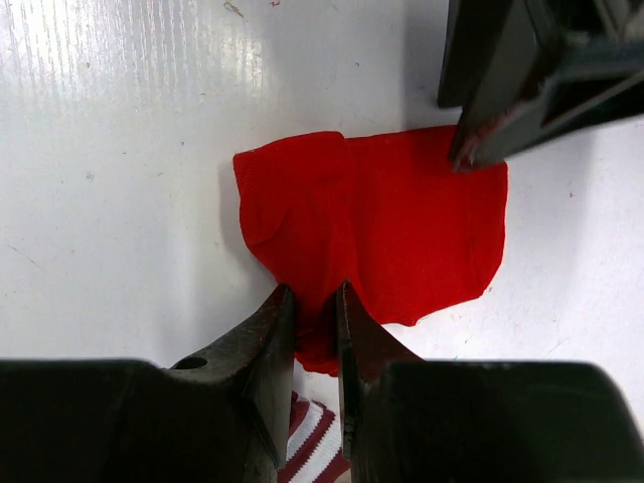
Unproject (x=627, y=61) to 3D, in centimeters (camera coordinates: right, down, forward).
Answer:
(5.8, -3.5, 7.7)

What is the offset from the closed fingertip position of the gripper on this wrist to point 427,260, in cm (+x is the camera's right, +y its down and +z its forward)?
(4.7, -1.0, 2.2)

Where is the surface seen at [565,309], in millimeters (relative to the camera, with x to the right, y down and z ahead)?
(137, 41, 229)

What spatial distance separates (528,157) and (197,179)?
0.155 m

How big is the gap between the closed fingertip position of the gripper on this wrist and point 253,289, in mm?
27

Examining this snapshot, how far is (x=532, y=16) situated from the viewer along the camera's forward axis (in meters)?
0.078

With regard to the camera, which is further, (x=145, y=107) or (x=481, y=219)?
(x=481, y=219)

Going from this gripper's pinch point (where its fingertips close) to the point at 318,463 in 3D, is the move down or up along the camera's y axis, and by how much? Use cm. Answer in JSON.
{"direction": "down", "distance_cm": 8.3}

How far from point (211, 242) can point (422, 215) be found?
0.282 feet

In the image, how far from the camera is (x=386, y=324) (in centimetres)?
18.4

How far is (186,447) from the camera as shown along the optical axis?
0.046 metres

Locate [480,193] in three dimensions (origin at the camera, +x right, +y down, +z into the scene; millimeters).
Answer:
(67, -21, 177)

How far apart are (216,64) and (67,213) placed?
70mm

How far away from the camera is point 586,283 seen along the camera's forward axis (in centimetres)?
23.0

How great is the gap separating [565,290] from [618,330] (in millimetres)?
66

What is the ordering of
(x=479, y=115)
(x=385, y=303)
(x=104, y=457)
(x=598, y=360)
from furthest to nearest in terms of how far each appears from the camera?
(x=598, y=360) > (x=385, y=303) > (x=479, y=115) > (x=104, y=457)

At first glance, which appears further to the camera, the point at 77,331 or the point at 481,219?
the point at 481,219

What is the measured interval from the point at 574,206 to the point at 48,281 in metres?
0.242

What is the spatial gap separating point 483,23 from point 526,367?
0.428 ft

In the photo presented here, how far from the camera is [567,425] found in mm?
31

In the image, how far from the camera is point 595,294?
235 millimetres

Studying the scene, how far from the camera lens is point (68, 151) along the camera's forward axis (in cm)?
12.5

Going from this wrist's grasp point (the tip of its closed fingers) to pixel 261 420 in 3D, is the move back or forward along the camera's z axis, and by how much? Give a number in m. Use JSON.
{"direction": "back", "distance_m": 0.078}

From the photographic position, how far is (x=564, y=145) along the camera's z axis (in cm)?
19.9

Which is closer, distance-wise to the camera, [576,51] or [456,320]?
[576,51]

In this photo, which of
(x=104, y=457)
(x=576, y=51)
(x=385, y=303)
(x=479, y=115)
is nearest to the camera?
(x=104, y=457)

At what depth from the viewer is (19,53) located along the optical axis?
115 millimetres
